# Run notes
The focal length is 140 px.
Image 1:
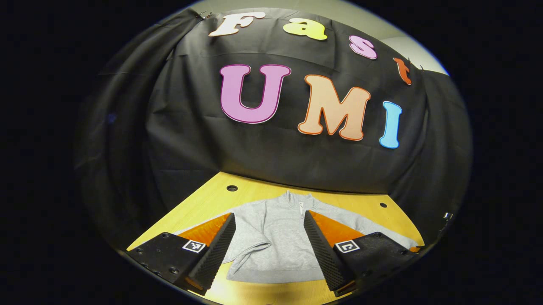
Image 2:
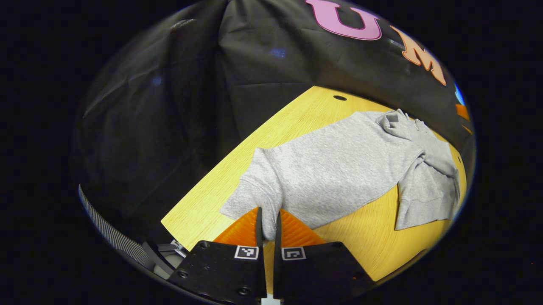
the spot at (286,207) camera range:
142 millimeters.
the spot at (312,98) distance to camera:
419 millimeters.
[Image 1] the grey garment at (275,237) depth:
326 millimeters.
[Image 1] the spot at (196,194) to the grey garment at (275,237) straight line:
371 millimeters.
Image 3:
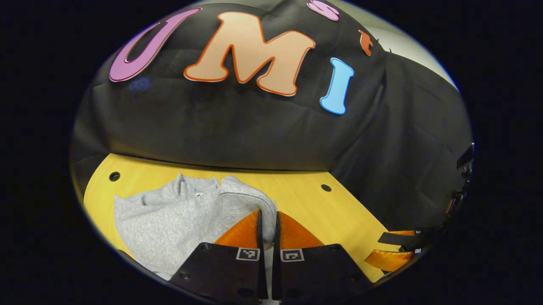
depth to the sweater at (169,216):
158 millimeters.
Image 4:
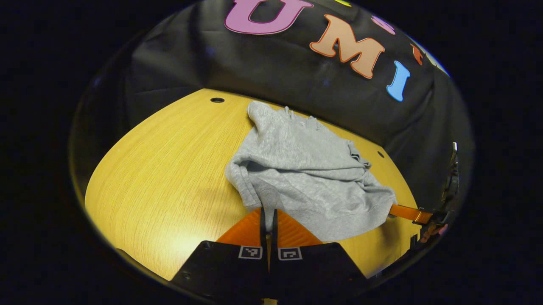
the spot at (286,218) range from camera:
120 millimeters.
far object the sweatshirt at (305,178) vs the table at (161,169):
The sweatshirt.
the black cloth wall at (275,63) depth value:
399 millimeters.
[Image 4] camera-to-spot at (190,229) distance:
127 millimeters.
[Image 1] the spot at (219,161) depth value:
679 millimeters.
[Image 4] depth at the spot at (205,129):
289 millimeters.
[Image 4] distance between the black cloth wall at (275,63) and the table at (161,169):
516 millimeters.
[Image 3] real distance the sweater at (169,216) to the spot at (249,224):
168 millimeters.
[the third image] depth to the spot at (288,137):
418 millimeters.
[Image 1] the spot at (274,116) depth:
534 millimeters.
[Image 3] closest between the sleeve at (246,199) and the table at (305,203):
The sleeve.
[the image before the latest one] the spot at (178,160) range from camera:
362 millimeters.
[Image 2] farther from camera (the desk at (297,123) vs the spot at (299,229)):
The desk at (297,123).
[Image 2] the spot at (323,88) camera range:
522 millimeters.
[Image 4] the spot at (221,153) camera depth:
250 millimeters.
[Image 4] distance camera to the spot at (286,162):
250 millimeters.
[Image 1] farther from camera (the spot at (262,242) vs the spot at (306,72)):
The spot at (306,72).
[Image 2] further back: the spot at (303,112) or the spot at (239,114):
The spot at (239,114).
